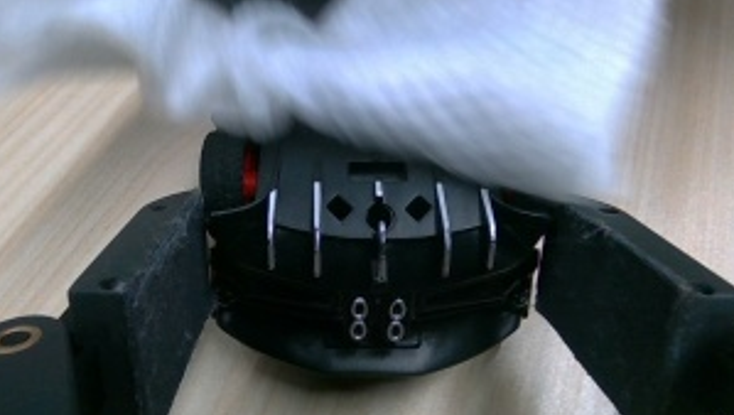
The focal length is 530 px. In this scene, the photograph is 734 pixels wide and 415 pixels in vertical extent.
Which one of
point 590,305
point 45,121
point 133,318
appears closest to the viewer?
point 133,318

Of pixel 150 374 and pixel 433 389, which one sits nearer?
pixel 150 374

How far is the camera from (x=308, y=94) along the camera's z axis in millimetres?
93

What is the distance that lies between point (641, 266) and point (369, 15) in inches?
2.48

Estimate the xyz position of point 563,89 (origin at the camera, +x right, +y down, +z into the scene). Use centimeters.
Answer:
(3.3, -2.0, 9.1)

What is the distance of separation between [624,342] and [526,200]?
26 mm

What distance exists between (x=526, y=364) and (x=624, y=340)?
1.79 inches

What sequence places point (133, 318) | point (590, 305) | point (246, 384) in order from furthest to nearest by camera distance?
1. point (246, 384)
2. point (590, 305)
3. point (133, 318)

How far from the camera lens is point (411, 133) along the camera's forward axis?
0.082 meters

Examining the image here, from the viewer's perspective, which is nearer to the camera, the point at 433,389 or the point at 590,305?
the point at 590,305

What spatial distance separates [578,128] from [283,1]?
0.058 meters

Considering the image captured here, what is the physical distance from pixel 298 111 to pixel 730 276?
0.368ft

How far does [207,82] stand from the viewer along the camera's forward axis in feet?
0.313

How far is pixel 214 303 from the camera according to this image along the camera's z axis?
9.4 cm

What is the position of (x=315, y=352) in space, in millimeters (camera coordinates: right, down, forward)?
(-9, 25, 91)

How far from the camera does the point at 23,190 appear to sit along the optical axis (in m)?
0.143

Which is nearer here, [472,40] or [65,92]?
[472,40]

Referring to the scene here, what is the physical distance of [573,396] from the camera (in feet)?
0.384

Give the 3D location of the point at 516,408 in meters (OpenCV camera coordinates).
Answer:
(0.031, 0.042, 0.116)

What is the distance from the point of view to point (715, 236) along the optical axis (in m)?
0.138

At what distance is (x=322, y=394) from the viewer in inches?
4.58

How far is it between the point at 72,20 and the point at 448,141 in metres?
0.066

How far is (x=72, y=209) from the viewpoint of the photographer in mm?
140
